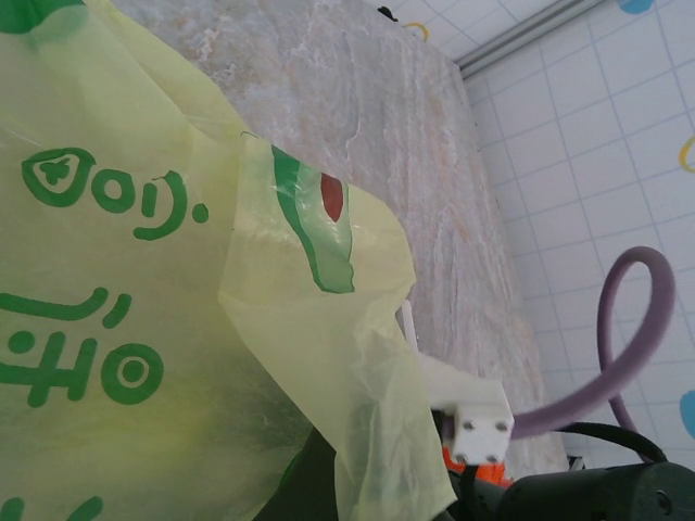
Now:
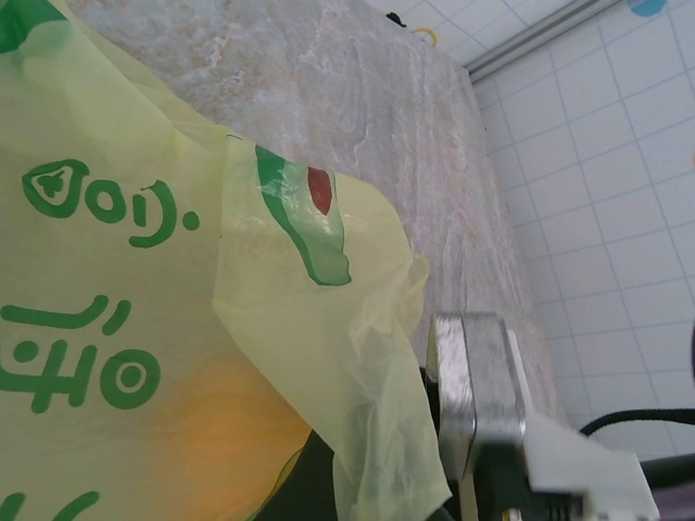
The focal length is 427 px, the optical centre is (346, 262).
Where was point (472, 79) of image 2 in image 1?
[463, 75]
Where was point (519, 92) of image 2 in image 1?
[509, 88]
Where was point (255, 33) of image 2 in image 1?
[246, 25]
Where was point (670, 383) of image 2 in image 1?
[655, 376]
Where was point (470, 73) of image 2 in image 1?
[461, 68]
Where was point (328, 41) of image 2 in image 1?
[320, 35]
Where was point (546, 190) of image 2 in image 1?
[536, 186]
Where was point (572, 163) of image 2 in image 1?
[561, 159]
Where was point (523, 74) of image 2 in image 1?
[514, 70]
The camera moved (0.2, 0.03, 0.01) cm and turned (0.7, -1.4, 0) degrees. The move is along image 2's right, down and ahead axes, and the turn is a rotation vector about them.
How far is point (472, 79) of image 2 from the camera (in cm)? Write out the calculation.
Match in image 1: (463, 75)
Lens distortion: small
Corrected for the turn = (463, 75) rotated by (-0.7, 1.4, 0) degrees = (474, 80)
Shift in x = 474 − 472 = 2 px, too small to triangulate
Estimated depth ≈ 78.4 cm
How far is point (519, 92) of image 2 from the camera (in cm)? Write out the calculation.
Match in image 1: (509, 88)
Lens distortion: small
Corrected for the turn = (509, 88) rotated by (-0.7, 1.4, 0) degrees = (520, 92)
Shift in x = 520 − 519 = 1 px, too small to triangulate
Estimated depth ≈ 74.9 cm
